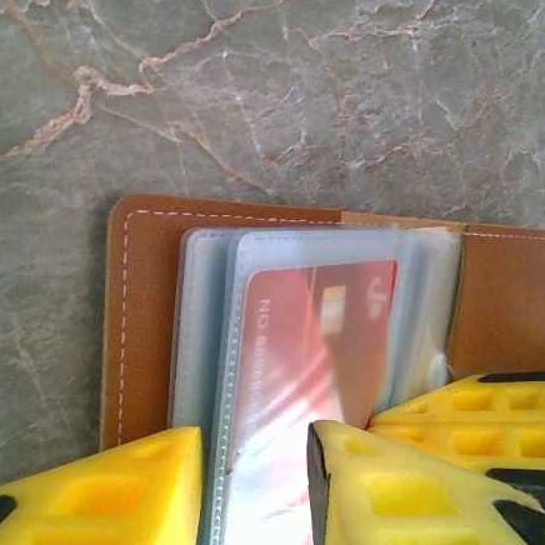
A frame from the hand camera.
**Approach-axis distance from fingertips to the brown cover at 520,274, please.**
approximately 0.073 m

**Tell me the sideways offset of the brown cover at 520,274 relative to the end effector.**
right: 0.086 m

